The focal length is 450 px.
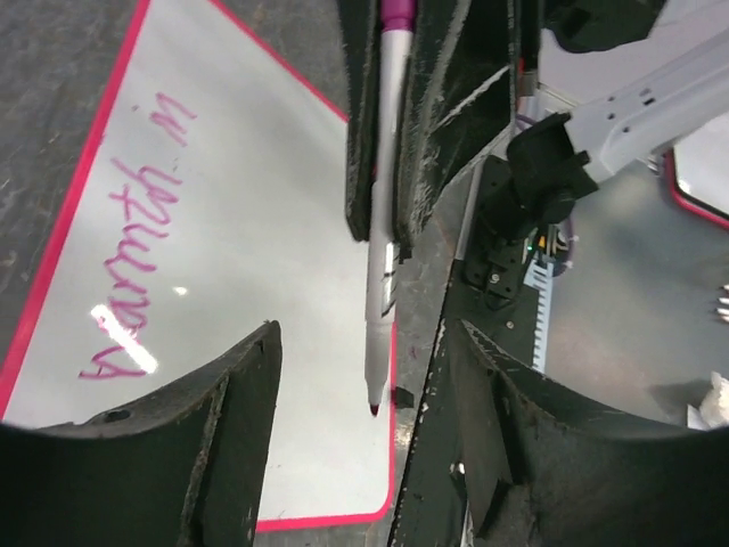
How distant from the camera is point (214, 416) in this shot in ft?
0.303

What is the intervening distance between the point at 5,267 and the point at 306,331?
255 mm

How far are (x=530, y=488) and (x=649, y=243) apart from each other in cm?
68.4

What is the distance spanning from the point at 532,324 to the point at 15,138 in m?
0.547

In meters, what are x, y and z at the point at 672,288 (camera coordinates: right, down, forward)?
(0.420, 0.020, 0.617)

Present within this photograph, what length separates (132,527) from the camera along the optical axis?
6.0 cm

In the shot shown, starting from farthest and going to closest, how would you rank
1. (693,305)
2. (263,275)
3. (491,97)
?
(693,305)
(263,275)
(491,97)

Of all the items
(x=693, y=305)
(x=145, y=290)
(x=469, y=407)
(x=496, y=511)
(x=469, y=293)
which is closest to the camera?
(x=496, y=511)

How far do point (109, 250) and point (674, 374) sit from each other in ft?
2.040

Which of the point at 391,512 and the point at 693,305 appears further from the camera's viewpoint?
the point at 693,305

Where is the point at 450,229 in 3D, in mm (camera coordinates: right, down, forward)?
(93, -53, 528)

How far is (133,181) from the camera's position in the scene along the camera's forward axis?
9.67 inches

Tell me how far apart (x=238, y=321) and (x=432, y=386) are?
226 mm

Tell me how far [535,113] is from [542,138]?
29.3 cm

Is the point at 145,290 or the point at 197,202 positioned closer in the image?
the point at 145,290

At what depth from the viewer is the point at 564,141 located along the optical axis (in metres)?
0.413

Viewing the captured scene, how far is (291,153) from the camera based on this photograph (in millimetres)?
357

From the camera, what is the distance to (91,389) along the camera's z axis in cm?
20.5

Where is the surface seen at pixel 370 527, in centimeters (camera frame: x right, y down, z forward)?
(-0.1, 21.0, 36.9)

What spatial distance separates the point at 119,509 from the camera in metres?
0.058

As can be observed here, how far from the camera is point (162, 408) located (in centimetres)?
8.0

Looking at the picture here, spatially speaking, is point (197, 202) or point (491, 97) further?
point (197, 202)

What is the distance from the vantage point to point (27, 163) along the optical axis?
0.396m
